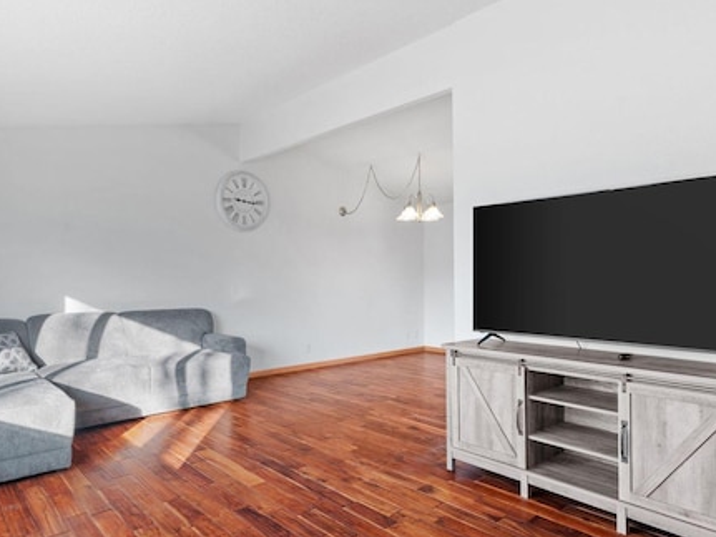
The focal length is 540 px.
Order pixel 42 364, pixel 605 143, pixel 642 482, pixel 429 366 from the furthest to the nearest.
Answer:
1. pixel 429 366
2. pixel 42 364
3. pixel 605 143
4. pixel 642 482

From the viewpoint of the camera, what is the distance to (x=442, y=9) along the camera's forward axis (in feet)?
10.9

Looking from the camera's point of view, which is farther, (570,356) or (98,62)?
(98,62)

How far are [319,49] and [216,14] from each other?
925mm

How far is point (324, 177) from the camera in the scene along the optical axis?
679cm

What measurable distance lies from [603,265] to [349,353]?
4472mm

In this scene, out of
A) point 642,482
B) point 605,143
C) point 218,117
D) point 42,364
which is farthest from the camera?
point 218,117

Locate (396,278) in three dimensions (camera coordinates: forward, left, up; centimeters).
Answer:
(752, -50, -14)

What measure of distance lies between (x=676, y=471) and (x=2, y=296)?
4.98 m

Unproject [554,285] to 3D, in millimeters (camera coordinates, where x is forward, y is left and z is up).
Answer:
(3003, -1034, -92)

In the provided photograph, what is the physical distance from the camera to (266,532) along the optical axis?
8.02 feet

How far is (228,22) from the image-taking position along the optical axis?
309 cm

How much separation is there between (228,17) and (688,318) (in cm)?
275

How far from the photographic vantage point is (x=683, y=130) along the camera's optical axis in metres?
2.73

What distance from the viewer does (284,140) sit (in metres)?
5.17

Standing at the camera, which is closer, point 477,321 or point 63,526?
point 63,526

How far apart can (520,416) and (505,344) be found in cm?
45

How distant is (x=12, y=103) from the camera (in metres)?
3.88

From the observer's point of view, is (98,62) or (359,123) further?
(359,123)

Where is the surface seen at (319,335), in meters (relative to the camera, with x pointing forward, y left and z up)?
(6.63, 0.48, -0.82)

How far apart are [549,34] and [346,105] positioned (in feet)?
5.45

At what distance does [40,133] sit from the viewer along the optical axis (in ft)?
15.6

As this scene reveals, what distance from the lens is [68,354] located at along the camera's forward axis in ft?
14.9
